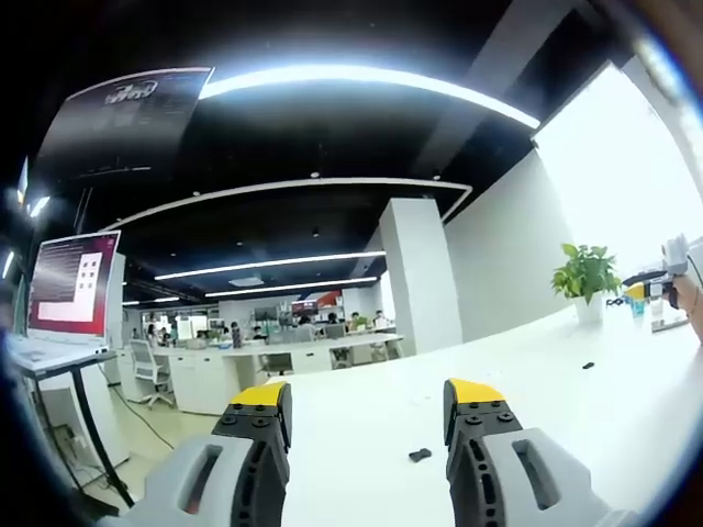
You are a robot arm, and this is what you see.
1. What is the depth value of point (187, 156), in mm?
Somewhere near 1536 mm.
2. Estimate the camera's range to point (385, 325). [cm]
Estimated at 459.9 cm.
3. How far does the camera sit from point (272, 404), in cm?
That's 8.5 cm.
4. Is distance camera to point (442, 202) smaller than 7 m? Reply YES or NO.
YES
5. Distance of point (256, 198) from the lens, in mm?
Around 2431 mm.
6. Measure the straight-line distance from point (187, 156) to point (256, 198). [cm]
roughly 102.2 cm
